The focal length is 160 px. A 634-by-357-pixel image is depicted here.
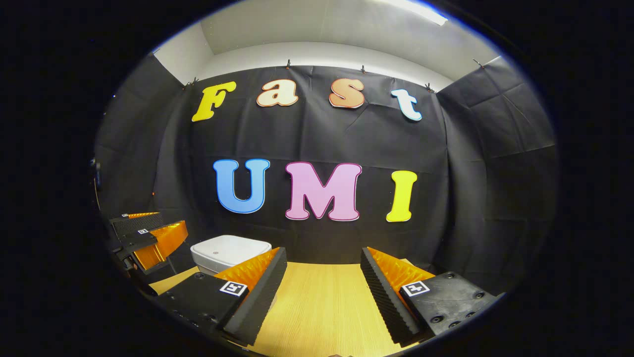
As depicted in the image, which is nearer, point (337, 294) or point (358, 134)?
point (337, 294)

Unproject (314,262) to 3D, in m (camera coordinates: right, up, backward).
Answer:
(-0.018, -0.505, -0.788)

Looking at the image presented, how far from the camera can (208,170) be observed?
74.7cm

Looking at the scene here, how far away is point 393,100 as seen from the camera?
0.779m

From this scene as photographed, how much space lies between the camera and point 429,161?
2.526 feet

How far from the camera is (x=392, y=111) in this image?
0.772 m

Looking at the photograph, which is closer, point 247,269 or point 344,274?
point 247,269

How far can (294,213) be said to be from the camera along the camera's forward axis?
2.490ft

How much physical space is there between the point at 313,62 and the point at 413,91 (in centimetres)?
74.0

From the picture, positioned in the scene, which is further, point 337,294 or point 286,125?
point 286,125

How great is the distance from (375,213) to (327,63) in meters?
1.168

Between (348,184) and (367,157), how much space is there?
0.183m

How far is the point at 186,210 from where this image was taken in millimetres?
691

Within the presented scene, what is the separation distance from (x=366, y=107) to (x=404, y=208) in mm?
662

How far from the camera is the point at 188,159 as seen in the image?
0.719 metres

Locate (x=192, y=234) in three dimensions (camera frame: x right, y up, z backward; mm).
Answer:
(-776, -363, -703)

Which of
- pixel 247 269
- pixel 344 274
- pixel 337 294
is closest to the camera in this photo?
pixel 247 269

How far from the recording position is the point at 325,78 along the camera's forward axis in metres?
0.776

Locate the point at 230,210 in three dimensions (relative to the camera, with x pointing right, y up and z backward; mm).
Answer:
(-478, -177, -764)

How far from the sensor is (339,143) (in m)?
0.759

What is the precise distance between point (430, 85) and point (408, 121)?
0.652 metres

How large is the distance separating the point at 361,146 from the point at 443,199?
0.660 m

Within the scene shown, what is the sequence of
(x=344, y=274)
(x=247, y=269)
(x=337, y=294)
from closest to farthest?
(x=247, y=269) < (x=337, y=294) < (x=344, y=274)
